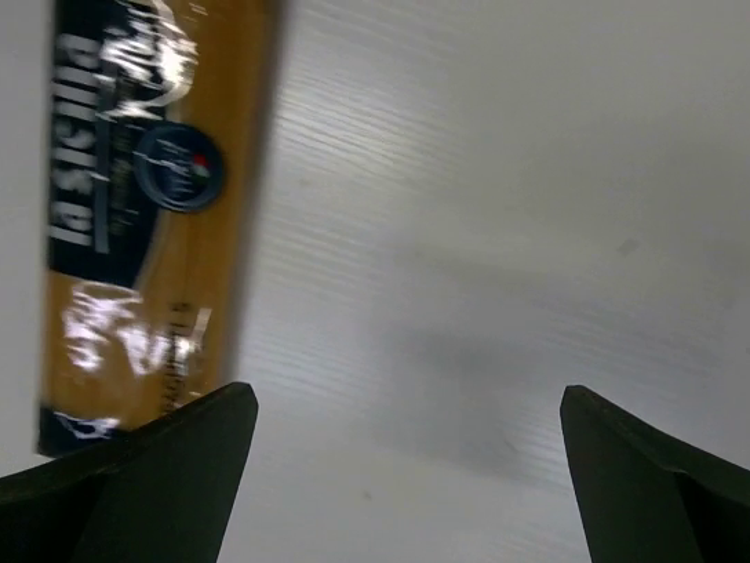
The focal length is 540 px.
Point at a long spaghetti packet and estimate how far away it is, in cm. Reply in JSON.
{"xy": [156, 93], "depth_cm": 19.8}
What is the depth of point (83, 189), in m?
0.208
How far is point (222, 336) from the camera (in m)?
0.235
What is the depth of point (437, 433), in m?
0.242
